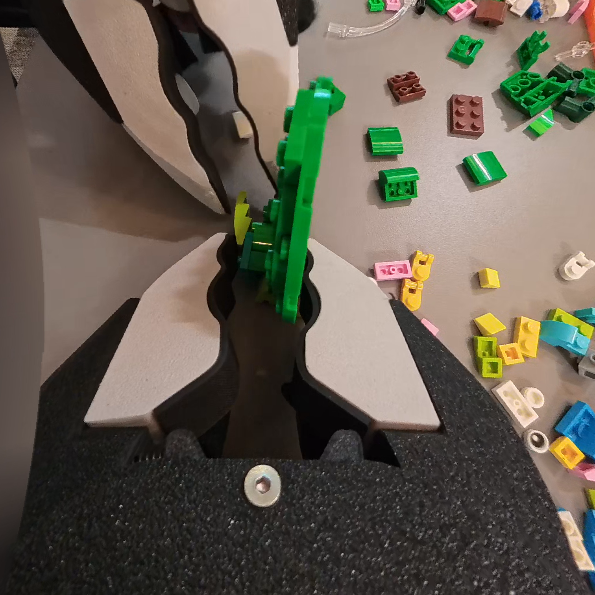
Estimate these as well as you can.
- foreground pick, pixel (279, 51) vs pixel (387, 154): pixel (279, 51)
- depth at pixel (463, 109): 17.2 cm
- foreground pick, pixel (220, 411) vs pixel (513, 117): pixel (220, 411)
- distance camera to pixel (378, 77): 17.9 cm
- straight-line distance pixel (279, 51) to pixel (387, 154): 8.1 cm
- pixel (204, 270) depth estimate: 10.1 cm
